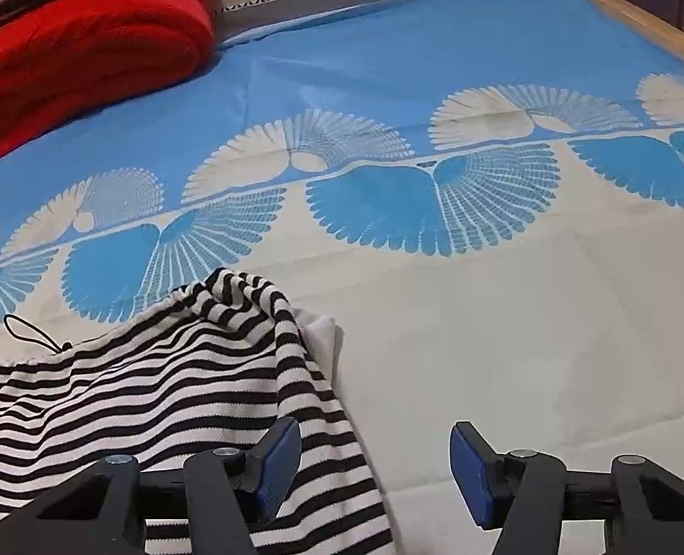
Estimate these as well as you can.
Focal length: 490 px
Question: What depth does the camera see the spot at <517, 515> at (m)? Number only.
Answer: 0.068

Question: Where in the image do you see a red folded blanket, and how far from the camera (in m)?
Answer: <86, 53>, 0.760 metres

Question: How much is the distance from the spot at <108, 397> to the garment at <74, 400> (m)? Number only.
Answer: 0.035

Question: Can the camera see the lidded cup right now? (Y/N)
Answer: N

